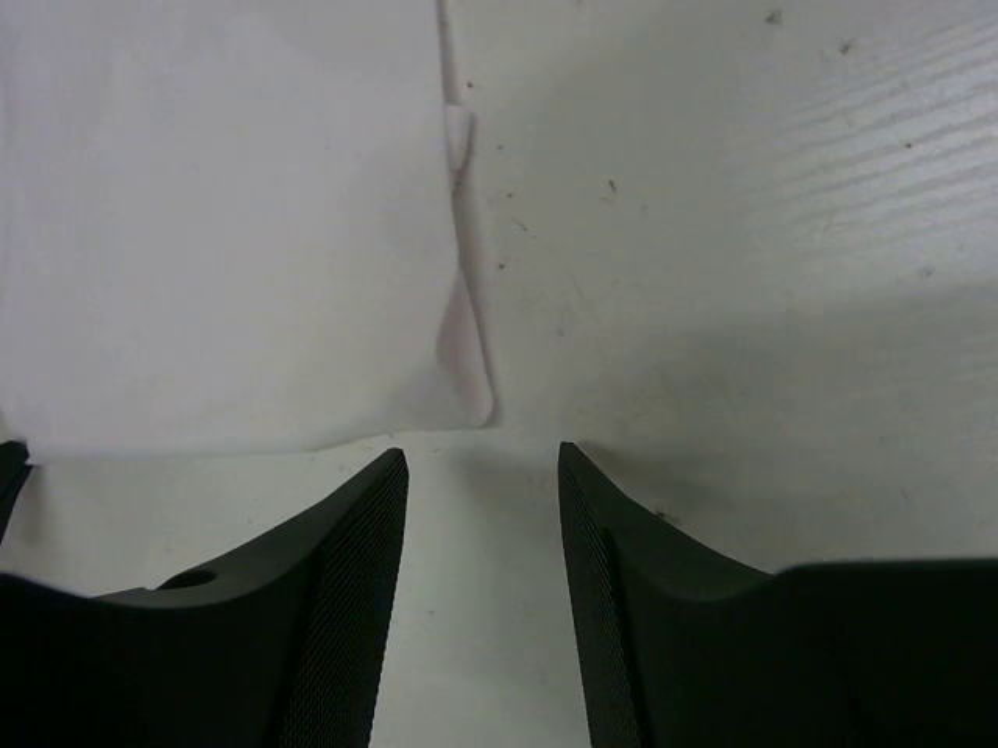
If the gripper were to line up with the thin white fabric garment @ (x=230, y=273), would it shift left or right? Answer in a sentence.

To center on the thin white fabric garment @ (x=230, y=273), the arm must translate left.

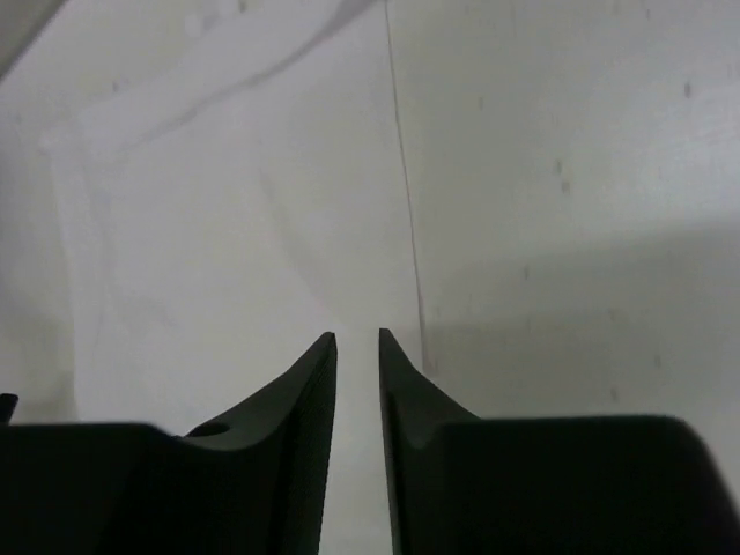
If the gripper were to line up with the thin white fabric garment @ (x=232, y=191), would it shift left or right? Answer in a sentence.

To center on the thin white fabric garment @ (x=232, y=191), the arm must translate left.

